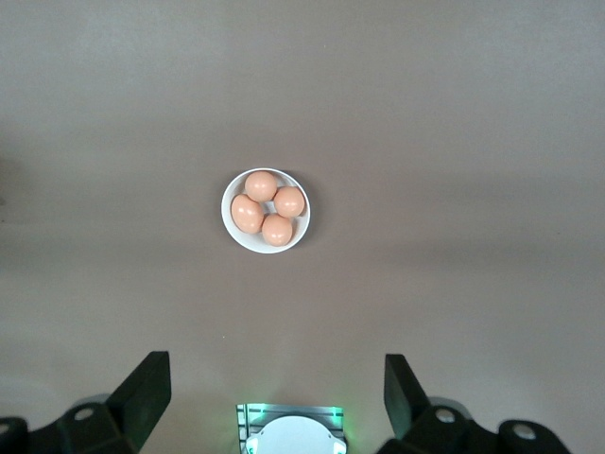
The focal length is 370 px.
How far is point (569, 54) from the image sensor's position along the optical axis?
449 mm

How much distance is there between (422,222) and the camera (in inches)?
21.00

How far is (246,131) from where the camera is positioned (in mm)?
501

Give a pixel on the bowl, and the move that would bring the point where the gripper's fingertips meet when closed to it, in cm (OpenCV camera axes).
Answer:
(266, 209), offset (-4.4, -8.7, 35.5)

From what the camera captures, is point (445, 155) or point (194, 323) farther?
point (194, 323)

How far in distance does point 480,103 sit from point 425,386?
0.470 metres

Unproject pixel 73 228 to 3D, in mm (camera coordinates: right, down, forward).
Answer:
(-360, 0, 564)

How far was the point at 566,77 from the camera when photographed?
458 mm

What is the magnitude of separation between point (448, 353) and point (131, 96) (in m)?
0.625

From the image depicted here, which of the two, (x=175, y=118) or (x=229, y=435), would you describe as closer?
(x=175, y=118)

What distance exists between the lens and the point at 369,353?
0.618 metres

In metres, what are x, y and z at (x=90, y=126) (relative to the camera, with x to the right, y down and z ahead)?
(-0.301, -0.143, 0.508)

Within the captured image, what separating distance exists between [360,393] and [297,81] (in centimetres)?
52.9

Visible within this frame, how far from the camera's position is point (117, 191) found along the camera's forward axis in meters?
0.540

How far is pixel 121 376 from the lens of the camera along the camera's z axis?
0.663 metres

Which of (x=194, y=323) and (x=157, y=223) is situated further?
(x=194, y=323)

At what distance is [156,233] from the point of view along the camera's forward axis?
0.560 m

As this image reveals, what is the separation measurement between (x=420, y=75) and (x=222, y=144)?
277 millimetres
